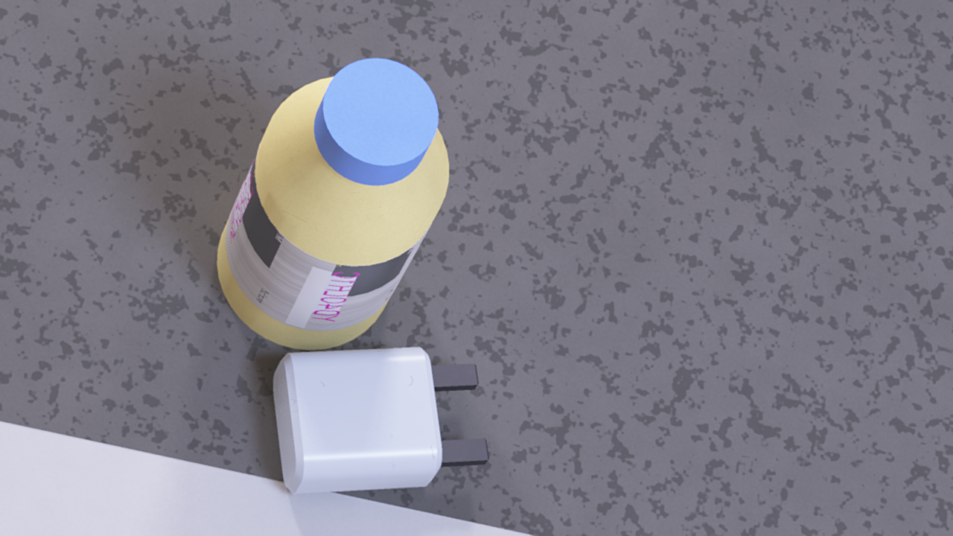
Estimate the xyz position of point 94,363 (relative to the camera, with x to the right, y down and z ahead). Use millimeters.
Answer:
(-105, 26, 991)

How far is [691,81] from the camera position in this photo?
1.066 meters

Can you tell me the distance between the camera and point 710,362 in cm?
103.3

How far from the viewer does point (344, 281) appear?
0.959 m

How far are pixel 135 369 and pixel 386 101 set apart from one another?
0.401 feet

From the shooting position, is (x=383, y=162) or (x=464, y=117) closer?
(x=383, y=162)

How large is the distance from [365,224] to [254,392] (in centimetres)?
8.4

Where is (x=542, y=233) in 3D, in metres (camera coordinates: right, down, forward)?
(0.019, -0.010, 1.037)

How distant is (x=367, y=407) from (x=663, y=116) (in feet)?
0.468

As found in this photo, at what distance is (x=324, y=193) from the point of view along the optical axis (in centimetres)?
93.1

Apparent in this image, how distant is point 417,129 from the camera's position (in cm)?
92.1

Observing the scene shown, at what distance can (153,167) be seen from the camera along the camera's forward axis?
1.017 meters

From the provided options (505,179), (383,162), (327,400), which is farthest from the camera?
(505,179)

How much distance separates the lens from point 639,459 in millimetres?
1017

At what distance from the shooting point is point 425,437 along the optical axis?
980 millimetres

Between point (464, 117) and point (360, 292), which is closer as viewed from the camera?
point (360, 292)
